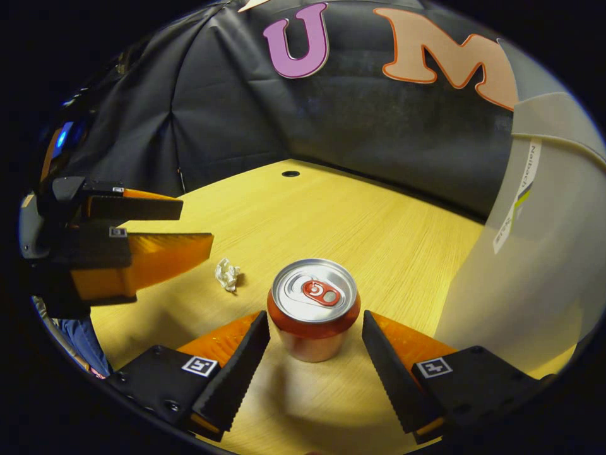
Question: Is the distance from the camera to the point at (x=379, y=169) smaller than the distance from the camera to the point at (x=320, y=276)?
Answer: No

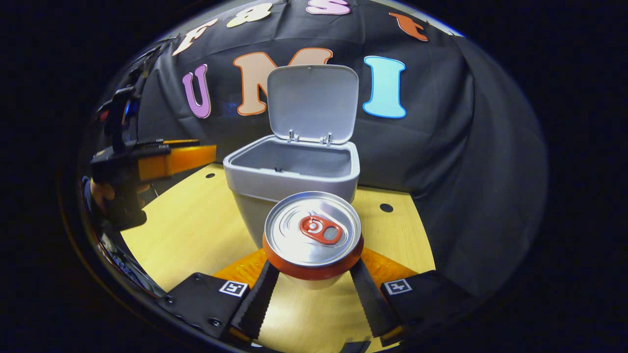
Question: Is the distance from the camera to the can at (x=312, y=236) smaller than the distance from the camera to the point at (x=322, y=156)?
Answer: Yes

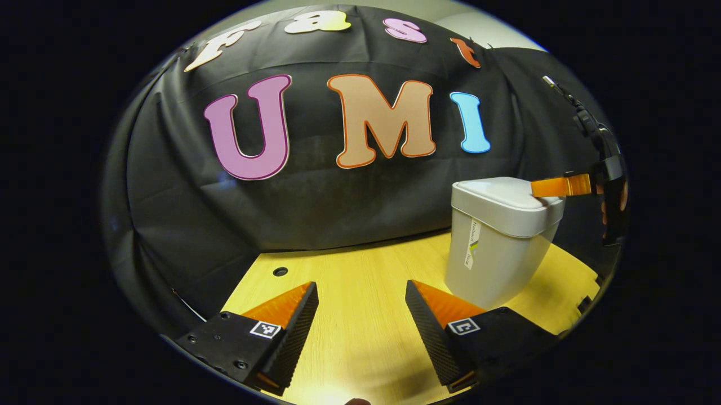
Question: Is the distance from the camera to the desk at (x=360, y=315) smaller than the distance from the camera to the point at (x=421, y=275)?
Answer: Yes

